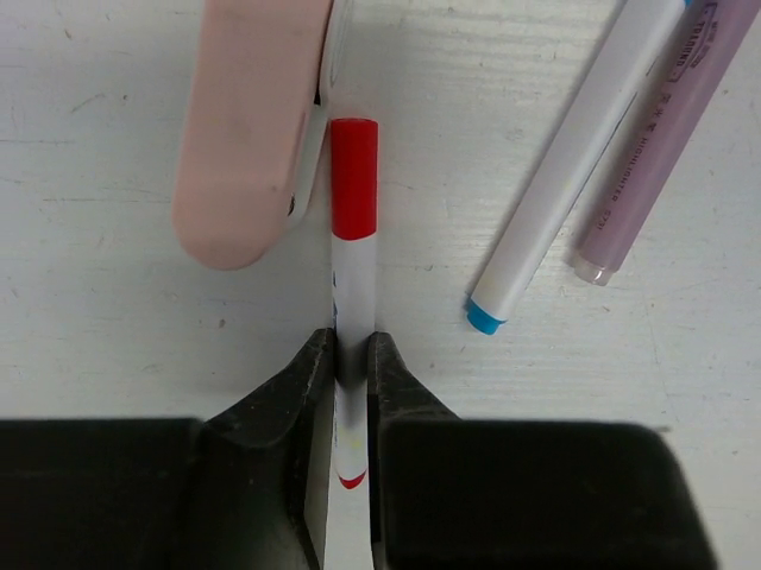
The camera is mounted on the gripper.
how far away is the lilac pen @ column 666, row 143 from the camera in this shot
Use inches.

4.6

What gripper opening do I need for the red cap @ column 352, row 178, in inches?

0.5

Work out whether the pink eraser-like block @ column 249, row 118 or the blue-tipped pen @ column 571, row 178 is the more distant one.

blue-tipped pen

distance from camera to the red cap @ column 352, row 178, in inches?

4.8

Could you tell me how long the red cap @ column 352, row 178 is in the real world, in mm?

32

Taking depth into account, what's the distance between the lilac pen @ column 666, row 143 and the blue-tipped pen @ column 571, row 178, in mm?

24

